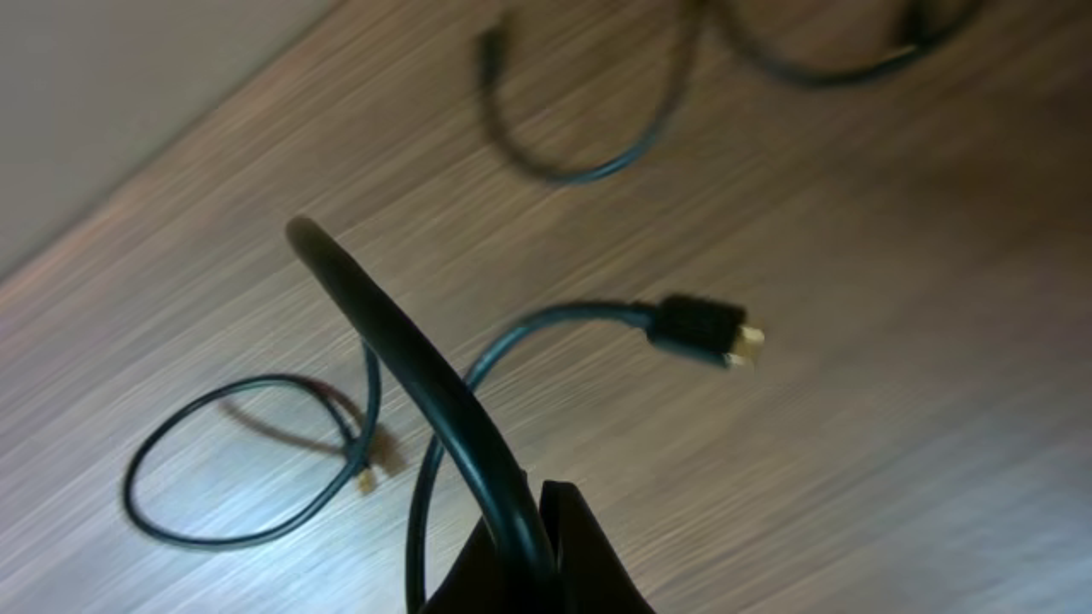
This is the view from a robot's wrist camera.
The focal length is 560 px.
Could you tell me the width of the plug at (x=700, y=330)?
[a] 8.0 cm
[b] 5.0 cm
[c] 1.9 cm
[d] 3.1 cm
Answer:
[d] 3.1 cm
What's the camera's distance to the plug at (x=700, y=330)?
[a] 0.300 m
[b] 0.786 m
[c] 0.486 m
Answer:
[a] 0.300 m
